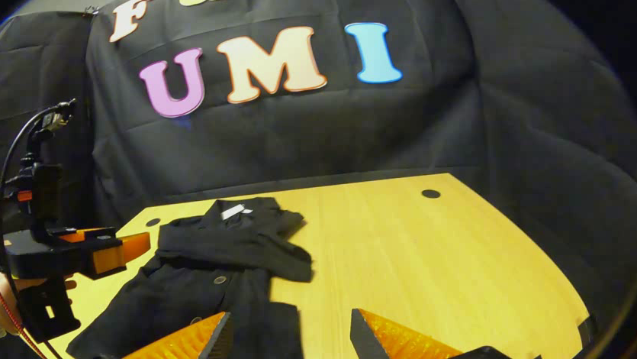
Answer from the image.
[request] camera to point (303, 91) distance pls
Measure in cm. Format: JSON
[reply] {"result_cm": 84.7}
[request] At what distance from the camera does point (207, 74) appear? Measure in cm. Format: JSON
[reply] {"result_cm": 80.1}
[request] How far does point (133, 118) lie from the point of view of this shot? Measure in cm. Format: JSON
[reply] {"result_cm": 80.9}
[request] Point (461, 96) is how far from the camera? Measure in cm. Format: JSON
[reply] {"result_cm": 86.3}
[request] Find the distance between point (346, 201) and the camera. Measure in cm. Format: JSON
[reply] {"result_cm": 63.4}
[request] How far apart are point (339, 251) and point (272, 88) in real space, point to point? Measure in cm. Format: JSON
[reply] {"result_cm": 68.4}
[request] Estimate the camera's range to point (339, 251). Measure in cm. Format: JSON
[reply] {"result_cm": 42.5}
